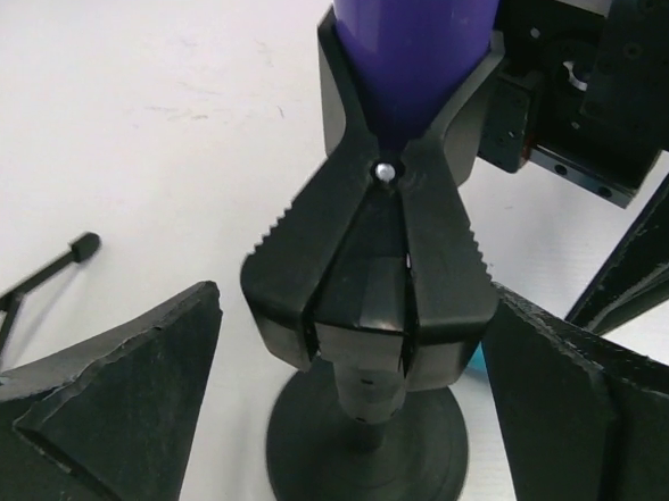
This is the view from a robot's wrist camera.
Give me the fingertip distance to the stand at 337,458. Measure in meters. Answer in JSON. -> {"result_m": 0.144}
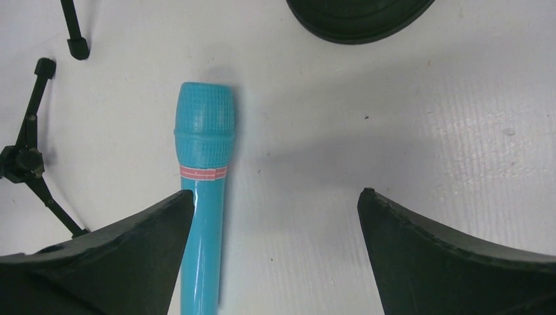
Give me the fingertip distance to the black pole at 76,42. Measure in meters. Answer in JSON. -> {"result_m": 0.275}
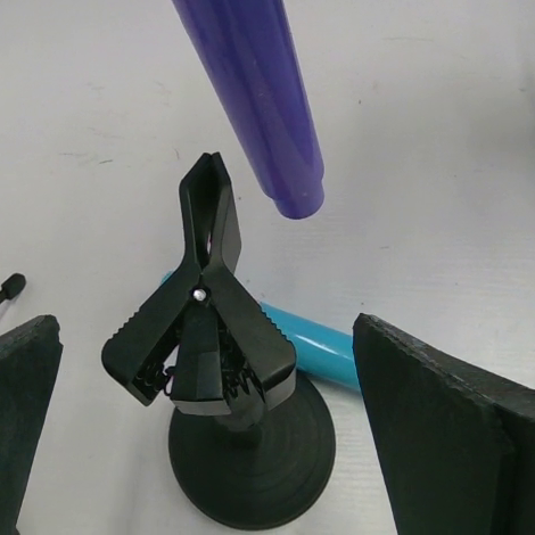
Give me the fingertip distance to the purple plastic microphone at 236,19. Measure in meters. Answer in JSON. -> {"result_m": 0.091}
